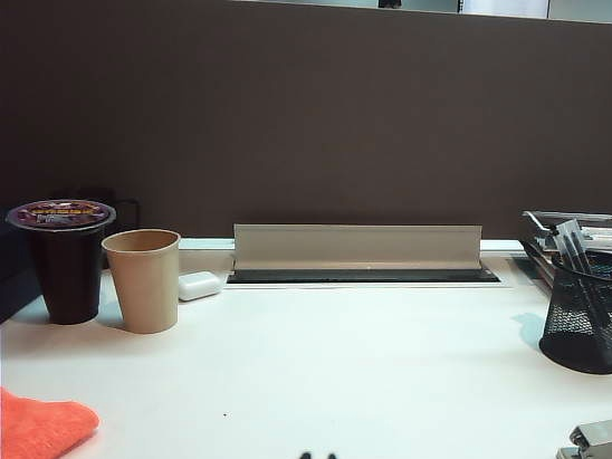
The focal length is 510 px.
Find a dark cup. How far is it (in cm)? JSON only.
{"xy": [64, 259], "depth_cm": 50.9}
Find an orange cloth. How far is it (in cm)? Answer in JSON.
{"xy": [35, 436], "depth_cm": 35.4}
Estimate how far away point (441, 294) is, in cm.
65.8
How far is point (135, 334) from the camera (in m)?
0.531
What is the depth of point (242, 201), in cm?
75.2
